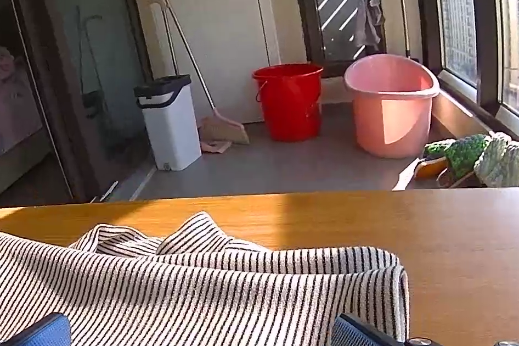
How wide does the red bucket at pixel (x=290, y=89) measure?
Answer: Approx. 0.28 meters.
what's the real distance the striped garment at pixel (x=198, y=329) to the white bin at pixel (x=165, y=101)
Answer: Approx. 1.57 meters.
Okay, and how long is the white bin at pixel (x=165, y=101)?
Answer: Approx. 0.41 meters.
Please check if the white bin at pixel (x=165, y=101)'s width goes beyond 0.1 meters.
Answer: Yep.
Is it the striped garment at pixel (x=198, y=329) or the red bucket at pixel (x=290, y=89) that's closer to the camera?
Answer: The striped garment.
